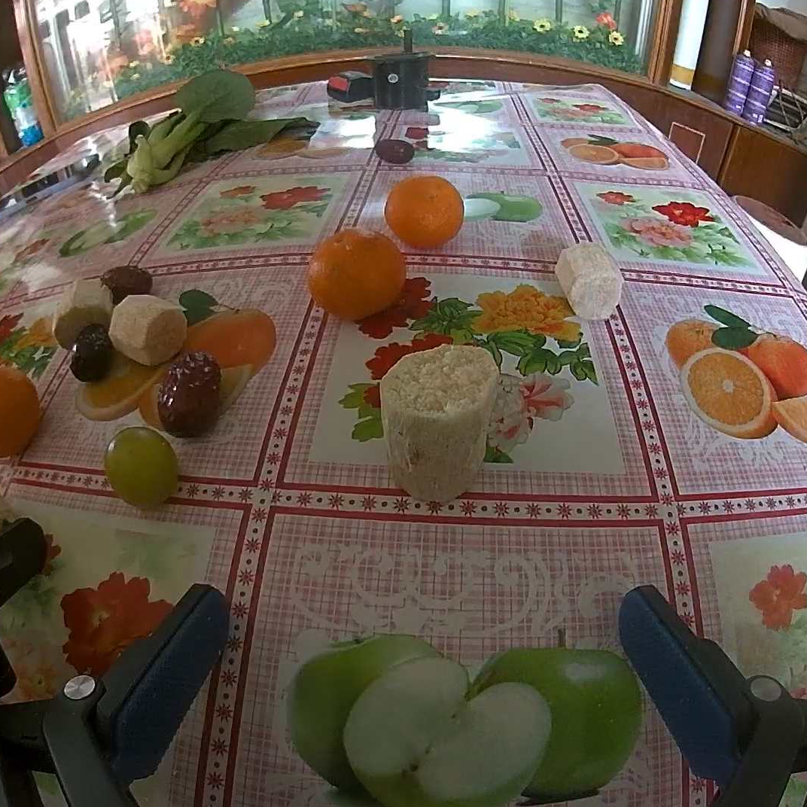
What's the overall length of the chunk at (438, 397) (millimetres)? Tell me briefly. Based on the photo, the length of the chunk at (438, 397) is estimated at 41 millimetres.
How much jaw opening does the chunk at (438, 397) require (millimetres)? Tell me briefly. In reality, the chunk at (438, 397) is 25 millimetres wide.
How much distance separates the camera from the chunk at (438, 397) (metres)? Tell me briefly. Seen from the camera, the chunk at (438, 397) lies at a depth of 0.105 metres.
